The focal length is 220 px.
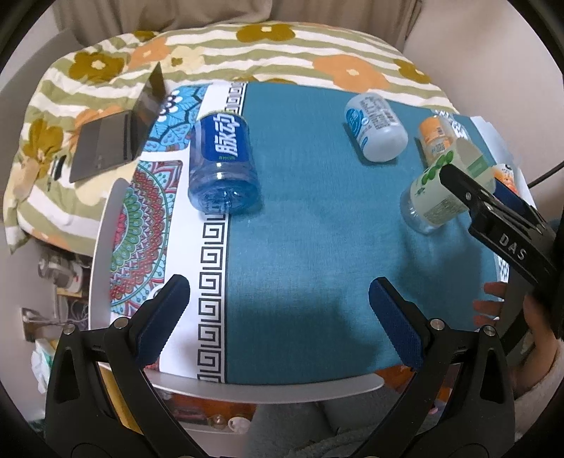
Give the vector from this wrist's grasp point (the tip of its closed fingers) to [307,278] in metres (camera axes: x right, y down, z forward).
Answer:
(0.025, 0.024, 0.066)

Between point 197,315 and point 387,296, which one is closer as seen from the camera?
point 387,296

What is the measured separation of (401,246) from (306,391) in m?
0.178

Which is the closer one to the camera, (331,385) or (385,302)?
(385,302)

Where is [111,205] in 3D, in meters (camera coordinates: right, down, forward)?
(-0.176, -0.011, 0.177)

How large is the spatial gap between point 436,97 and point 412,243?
79.5 centimetres

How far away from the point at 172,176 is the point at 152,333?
20.2 centimetres

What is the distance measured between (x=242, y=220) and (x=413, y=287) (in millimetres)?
197

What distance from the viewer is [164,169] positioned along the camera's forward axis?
23.1 centimetres

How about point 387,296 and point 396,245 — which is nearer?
point 387,296

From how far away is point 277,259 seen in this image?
0.202 m

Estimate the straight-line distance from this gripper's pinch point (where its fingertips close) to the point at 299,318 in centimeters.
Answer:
7.9

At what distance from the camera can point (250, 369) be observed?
0.518 feet

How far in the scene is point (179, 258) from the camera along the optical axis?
0.638 feet

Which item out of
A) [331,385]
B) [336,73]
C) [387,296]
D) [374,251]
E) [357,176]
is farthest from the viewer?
[336,73]

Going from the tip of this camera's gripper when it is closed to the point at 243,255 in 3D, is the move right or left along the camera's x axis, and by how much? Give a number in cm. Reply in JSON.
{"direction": "left", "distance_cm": 3.5}

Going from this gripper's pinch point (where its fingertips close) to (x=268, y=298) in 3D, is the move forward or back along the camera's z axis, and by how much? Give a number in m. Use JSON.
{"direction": "forward", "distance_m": 0.057}

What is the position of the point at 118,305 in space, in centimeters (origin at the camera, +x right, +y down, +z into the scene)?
(-16.6, 9.2, 16.2)

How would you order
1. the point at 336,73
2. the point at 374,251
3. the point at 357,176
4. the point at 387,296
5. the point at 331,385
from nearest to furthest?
1. the point at 387,296
2. the point at 331,385
3. the point at 374,251
4. the point at 357,176
5. the point at 336,73

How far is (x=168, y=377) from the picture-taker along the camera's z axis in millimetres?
137

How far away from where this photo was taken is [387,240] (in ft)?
0.708

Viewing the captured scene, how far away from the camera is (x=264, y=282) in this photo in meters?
0.193

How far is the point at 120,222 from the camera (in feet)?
0.622

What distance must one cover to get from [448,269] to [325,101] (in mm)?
292

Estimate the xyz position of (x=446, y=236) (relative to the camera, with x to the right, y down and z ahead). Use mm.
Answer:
(214, 27, 221)

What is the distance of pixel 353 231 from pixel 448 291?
0.491ft

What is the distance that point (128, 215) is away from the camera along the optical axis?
196mm
